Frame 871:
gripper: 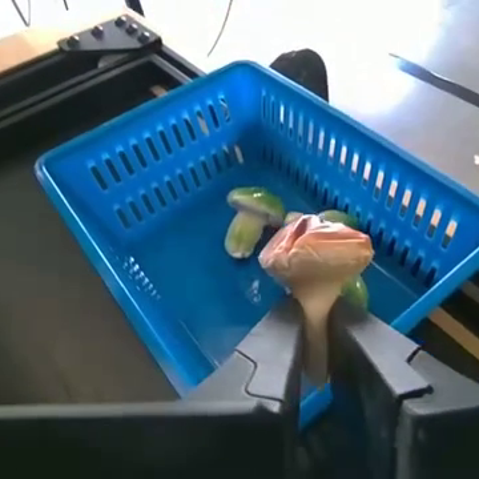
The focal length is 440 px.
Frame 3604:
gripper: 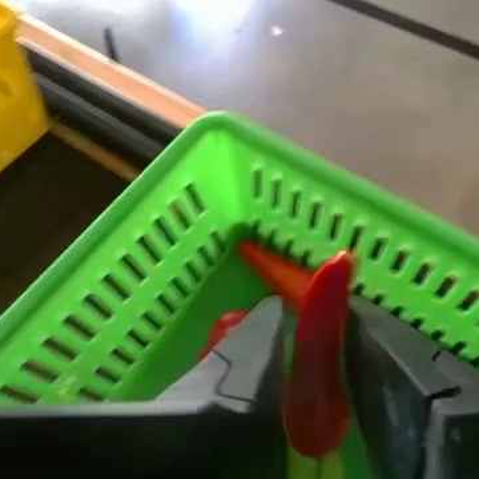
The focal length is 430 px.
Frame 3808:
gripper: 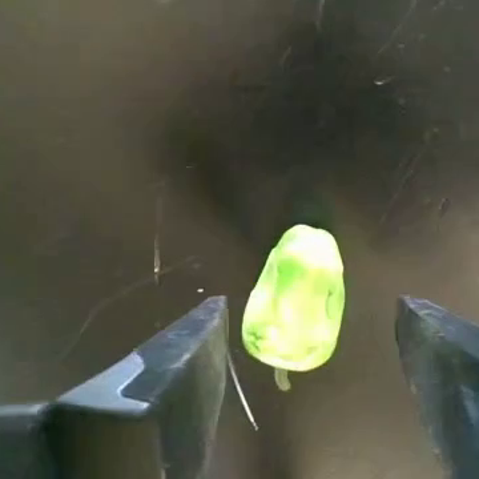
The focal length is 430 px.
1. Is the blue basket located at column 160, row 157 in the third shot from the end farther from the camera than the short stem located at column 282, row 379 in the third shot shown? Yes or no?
yes
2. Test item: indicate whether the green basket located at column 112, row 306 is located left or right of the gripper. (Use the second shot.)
left
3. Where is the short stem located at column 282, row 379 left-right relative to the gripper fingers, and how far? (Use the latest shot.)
left 1.0 centimeters
